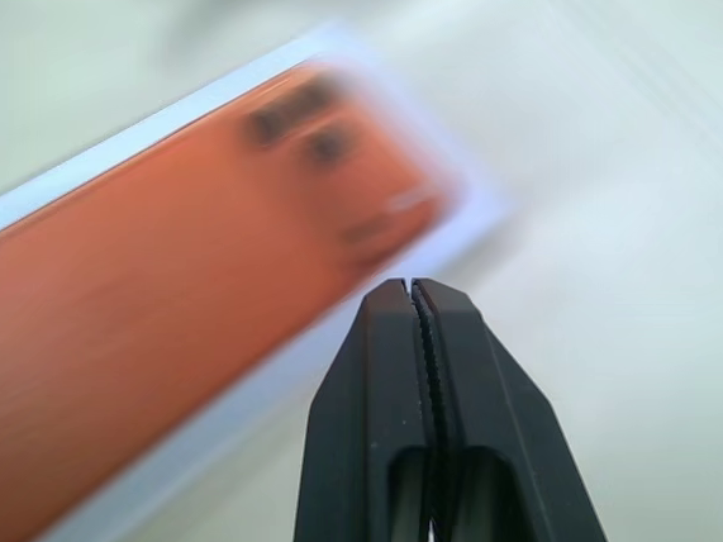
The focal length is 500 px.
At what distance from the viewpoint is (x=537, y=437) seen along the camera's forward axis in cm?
6.2

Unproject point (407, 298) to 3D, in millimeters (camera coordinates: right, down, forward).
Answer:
(8, 5, 84)

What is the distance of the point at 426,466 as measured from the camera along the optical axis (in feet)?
0.20

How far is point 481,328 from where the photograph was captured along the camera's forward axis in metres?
0.07

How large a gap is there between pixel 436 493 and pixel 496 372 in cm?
1.8

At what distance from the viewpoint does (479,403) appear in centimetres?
6.4

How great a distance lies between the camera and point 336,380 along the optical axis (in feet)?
0.23

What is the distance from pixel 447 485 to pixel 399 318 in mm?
25

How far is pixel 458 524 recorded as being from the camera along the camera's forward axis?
2.58 inches

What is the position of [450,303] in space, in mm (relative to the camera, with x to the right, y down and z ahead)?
(14, 5, 80)

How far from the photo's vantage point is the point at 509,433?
0.06m

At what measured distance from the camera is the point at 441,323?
0.247 feet
